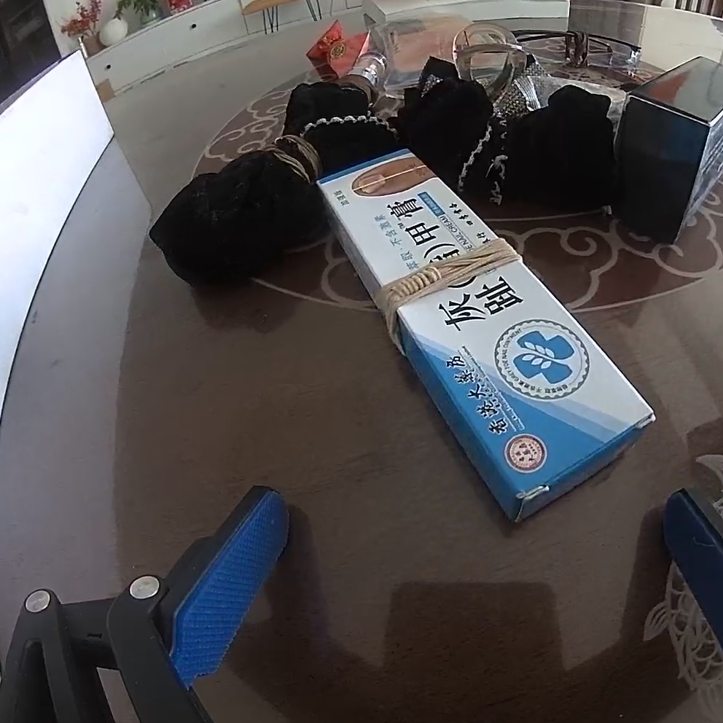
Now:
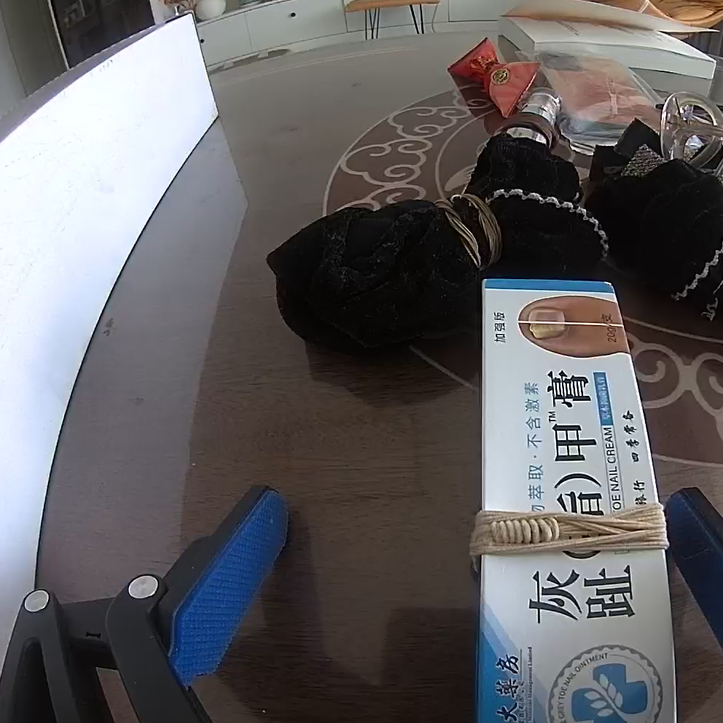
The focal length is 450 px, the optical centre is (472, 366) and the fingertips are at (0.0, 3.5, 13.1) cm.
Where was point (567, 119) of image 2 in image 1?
[390, 74]
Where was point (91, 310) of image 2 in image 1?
[21, 308]
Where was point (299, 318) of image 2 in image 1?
[186, 267]
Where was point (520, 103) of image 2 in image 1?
[350, 69]
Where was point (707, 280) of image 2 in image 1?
[476, 167]
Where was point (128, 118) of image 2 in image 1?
[35, 151]
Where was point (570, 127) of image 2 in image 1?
[391, 80]
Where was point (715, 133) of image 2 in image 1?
[498, 50]
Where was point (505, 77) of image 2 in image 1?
[342, 50]
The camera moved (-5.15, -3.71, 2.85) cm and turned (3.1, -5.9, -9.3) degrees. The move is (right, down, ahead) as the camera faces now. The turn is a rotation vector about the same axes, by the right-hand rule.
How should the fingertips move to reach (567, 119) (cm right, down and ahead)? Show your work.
Match in image 1: (390, 74)
Lens distortion: too large to triangulate
Estimated depth ≈ 23.0 cm
Right of the camera ≈ 5.6 cm
Down from the camera ≈ -14.4 cm
From the fingertips = (right, down, depth) − fingertips = (5.6, -14.4, 23.0) − (0.0, 3.5, 13.1) = (5.6, -17.9, 9.9) cm
Is that point where the fingertips would close? no
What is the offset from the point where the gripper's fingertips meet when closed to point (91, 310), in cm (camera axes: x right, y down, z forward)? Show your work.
Match in image 1: (21, 308)
Lens distortion: too large to triangulate
Estimated depth ≈ 15.3 cm
Right of the camera ≈ -17.8 cm
Down from the camera ≈ -2.6 cm
From the fingertips = (right, down, depth) − fingertips = (-17.8, -2.6, 15.3) − (0.0, 3.5, 13.1) = (-17.8, -6.1, 2.2) cm
Is that point where the fingertips would close? no
